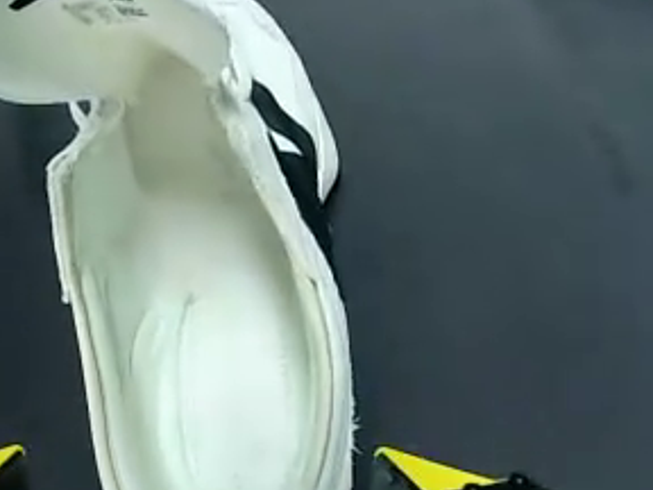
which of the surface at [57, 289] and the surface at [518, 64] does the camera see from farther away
surface at [518, 64]

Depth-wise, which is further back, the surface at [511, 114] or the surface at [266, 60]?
surface at [511, 114]

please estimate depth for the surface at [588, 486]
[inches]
7.7

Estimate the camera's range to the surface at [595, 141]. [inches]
10.1

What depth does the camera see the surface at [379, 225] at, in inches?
9.1

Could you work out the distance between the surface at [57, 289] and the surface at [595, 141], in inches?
12.6

